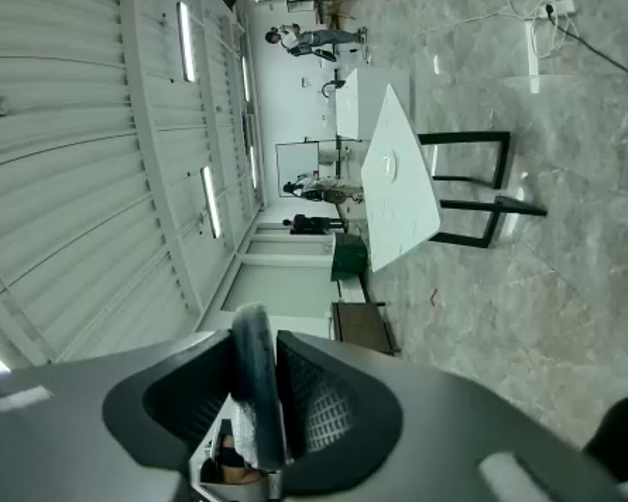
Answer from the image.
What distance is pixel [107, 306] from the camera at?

1414 mm

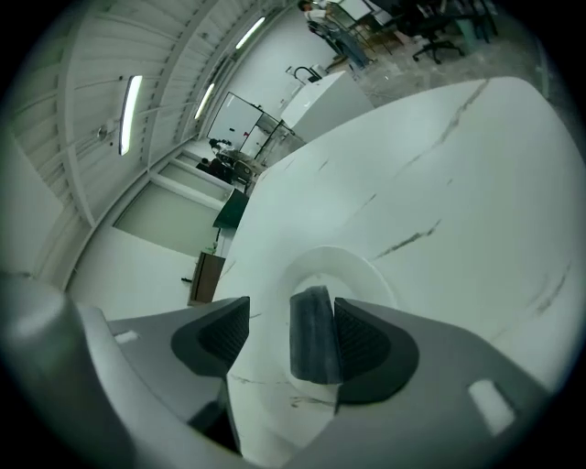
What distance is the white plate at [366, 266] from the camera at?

112 mm

